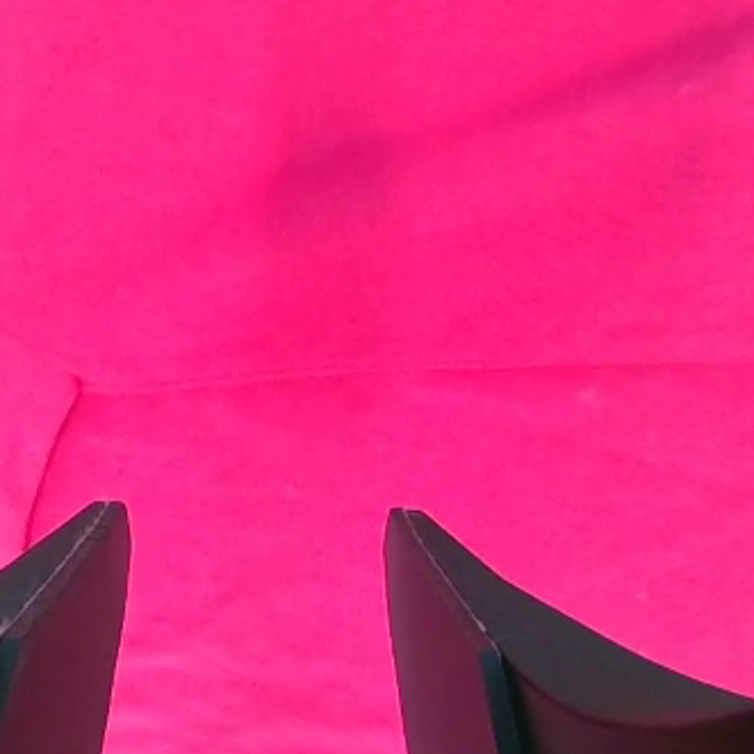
How far must the end effector move forward until its tips are level with the red t-shirt at 288,169? In inches, please.
Answer: 4.3 inches.
How much left-right adjustment before the fingers are lined up with the red t-shirt at 288,169? In inches, please.
Answer: 0.3 inches to the right.
